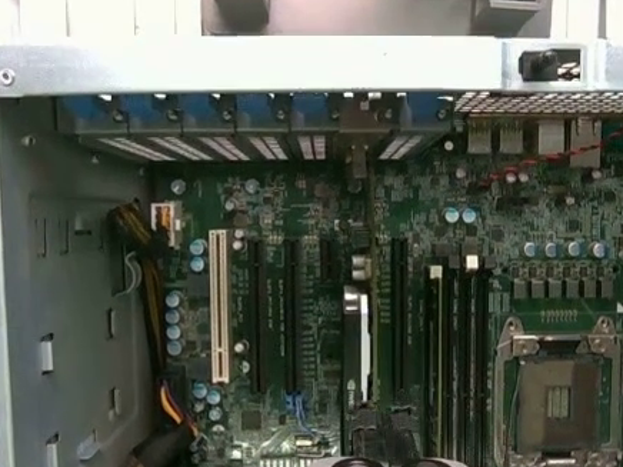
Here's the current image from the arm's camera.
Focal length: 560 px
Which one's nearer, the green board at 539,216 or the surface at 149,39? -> surface at 149,39
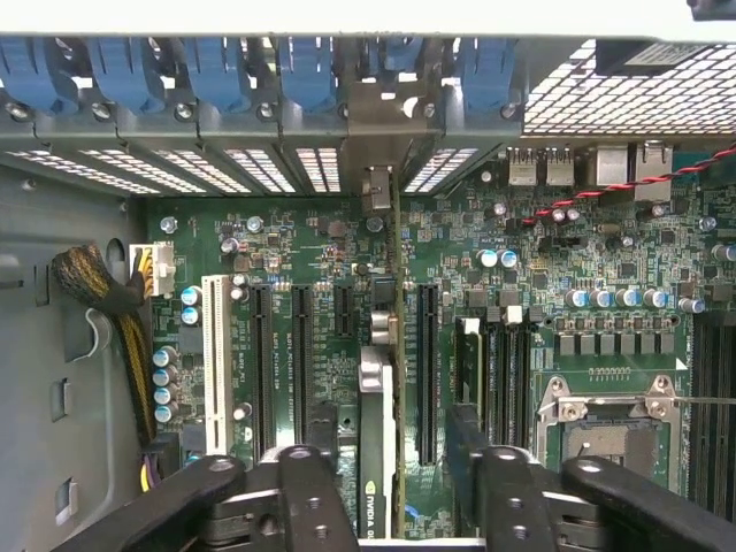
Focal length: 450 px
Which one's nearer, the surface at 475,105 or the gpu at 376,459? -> surface at 475,105
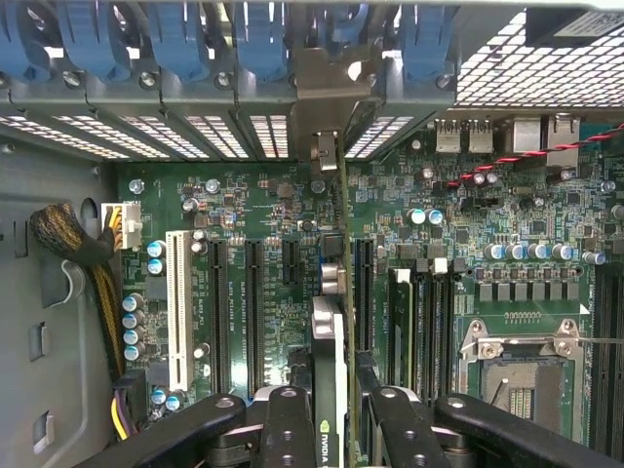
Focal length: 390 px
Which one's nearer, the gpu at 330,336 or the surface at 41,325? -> gpu at 330,336
